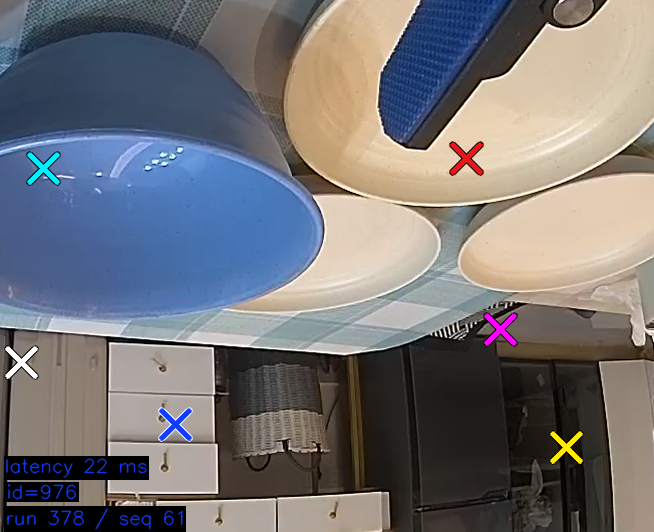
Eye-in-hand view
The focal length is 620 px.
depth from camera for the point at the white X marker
1.86 meters, roughly.
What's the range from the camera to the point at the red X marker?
0.38 meters or so.
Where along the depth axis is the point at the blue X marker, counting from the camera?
Depth: 2.06 meters.
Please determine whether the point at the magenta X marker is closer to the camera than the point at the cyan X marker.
No.
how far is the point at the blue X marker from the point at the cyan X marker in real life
That's roughly 1.91 meters.
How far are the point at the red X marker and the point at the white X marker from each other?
About 1.89 meters.
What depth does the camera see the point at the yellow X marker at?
Depth: 3.13 meters.
